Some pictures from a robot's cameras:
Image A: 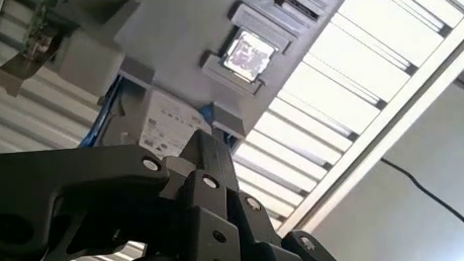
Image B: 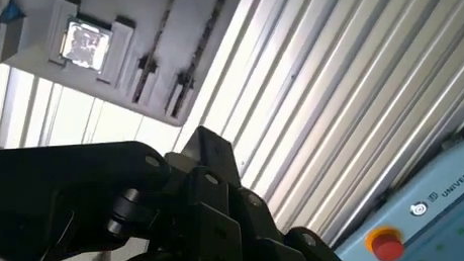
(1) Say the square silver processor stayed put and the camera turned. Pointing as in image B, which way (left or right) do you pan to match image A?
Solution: Left.
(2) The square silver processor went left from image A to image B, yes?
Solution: Yes.
